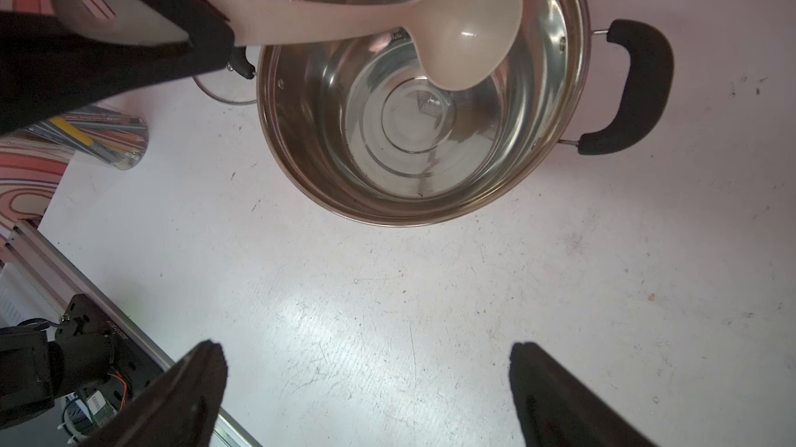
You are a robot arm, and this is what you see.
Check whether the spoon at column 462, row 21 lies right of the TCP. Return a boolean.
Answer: true
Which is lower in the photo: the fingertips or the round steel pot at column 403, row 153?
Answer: the fingertips
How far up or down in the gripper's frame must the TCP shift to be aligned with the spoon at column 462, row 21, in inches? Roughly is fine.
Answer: up: 4 in
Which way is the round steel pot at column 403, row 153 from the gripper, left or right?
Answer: right
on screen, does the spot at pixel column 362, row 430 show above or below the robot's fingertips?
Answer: below
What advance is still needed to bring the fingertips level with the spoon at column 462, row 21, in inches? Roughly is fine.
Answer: 9 in
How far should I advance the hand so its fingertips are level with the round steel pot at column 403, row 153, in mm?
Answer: 269 mm
